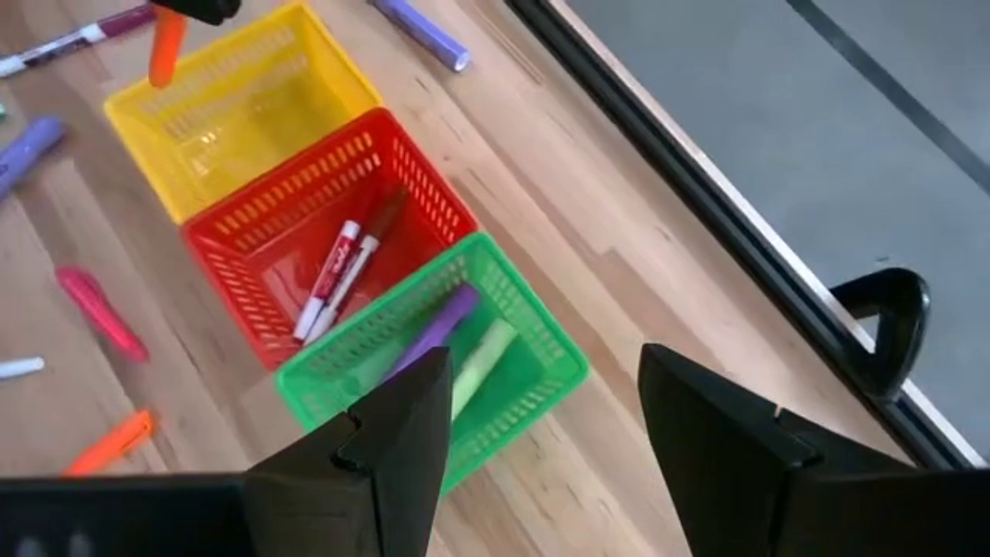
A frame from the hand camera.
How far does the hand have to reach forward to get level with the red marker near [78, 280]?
8.7 inches
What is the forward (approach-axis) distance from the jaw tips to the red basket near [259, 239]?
9.6 inches
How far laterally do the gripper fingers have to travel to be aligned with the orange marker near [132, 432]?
9.8 inches to the left
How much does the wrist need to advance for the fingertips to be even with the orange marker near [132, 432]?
6.6 inches
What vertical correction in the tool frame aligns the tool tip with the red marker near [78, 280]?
2.6 inches down
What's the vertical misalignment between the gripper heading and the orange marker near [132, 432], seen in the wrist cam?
5.9 inches down
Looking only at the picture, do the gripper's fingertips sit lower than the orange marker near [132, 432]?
no
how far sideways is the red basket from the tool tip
7.2 inches to the left
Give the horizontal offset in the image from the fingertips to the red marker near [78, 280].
12.0 inches to the left
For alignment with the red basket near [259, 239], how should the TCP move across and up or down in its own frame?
7.2 inches to the left, 1.7 inches down
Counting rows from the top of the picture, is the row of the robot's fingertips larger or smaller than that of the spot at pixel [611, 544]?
smaller
